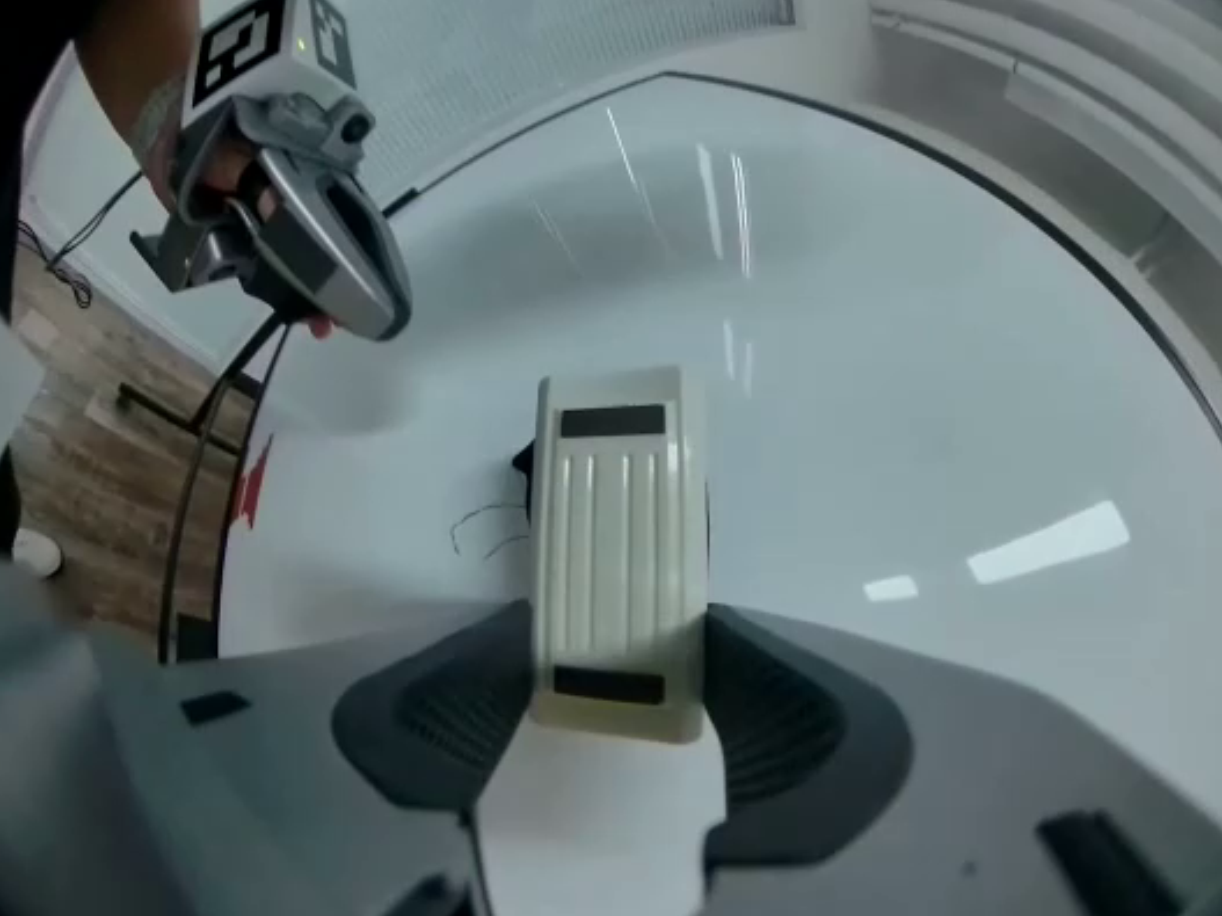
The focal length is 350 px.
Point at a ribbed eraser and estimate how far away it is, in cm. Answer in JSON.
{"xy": [615, 539], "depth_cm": 9.0}
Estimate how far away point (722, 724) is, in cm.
7.2
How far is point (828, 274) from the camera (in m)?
0.195
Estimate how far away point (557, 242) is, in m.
0.298
